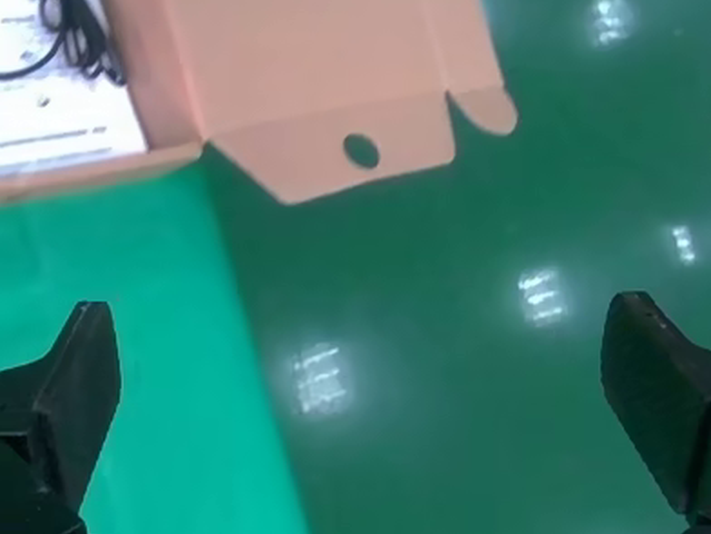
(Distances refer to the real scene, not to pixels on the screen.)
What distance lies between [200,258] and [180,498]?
0.130 meters

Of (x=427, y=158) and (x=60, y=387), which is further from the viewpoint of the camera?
(x=427, y=158)

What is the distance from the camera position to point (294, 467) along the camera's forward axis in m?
0.457

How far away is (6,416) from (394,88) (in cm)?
39.0

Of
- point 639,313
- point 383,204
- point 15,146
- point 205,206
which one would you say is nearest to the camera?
point 639,313

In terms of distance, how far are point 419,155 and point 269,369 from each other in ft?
0.506

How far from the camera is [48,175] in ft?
1.115

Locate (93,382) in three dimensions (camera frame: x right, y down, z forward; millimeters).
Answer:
(-45, 20, 131)

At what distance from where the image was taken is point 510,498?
576mm

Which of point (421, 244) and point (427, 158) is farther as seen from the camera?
point (421, 244)

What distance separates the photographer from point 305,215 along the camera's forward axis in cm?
49.6

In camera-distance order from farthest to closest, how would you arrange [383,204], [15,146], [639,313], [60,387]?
[383,204]
[15,146]
[639,313]
[60,387]

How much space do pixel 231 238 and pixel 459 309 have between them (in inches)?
7.65

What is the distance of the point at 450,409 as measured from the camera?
0.551 meters

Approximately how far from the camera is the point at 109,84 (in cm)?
41.1

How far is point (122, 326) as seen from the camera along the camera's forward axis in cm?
40.1

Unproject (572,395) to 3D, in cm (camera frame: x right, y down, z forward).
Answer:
(17.4, 10.3, 64.7)

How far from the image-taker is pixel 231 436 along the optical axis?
17.01 inches

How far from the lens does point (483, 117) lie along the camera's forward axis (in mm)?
514

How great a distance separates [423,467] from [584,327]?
224 mm

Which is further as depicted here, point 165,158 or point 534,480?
point 534,480

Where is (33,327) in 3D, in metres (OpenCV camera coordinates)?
(-0.155, 0.029, 0.371)

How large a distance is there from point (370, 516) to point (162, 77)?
28.7 centimetres
